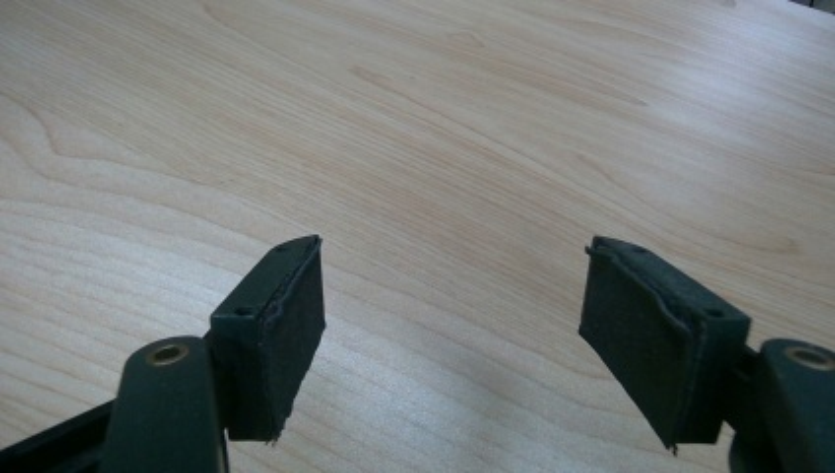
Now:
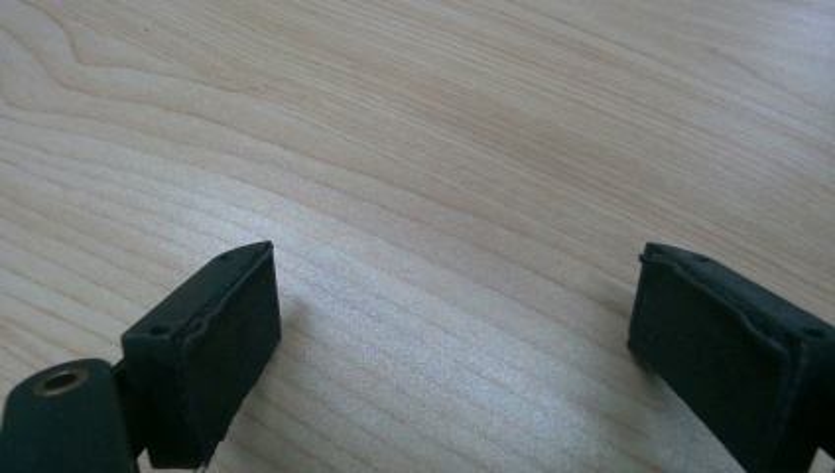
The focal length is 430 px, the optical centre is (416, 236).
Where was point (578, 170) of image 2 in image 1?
[480, 255]
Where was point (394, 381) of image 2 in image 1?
[341, 428]
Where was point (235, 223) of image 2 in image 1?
[208, 302]
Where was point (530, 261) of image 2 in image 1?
[444, 328]
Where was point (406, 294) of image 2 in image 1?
[350, 358]
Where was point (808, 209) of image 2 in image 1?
hidden
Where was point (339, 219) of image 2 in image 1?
hidden
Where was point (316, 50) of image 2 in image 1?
[273, 148]
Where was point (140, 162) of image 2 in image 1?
[121, 248]
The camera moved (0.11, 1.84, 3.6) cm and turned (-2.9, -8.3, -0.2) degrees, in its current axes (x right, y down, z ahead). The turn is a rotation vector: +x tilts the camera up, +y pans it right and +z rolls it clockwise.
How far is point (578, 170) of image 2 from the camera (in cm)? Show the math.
In image 1: (480, 255)
Lens distortion: small
Without the rotation = (480, 255) rotated by (2.9, 8.3, 0.2) degrees = (545, 234)
Shift in y = 234 − 170 = 64 px
Pixels from centre = 234 − 236 = -2 px
Depth = (focal length × move down − pixels from centre × move ahead) ÷ shift = (430 × 1.84 − (-2) × 3.6) ÷ 64 = (791.2 − (-7.2)) ÷ 64 = 798.4 ÷ 64 = 12.5 cm
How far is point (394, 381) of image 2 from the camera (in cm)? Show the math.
In image 1: (341, 428)
Lens distortion: small
Without the rotation = (341, 428) rotated by (2.9, 8.3, 0.2) degrees = (404, 400)
Shift in y = 400 − 381 = 19 px
Pixels from centre = 400 − 236 = 164 px
Depth = (focal length × move down − pixels from centre × move ahead) ÷ shift = (430 × 1.84 − 164 × 3.6) ÷ 19 = (791.2 − 590.4) ÷ 19 = 200.8 ÷ 19 = 10.6 cm
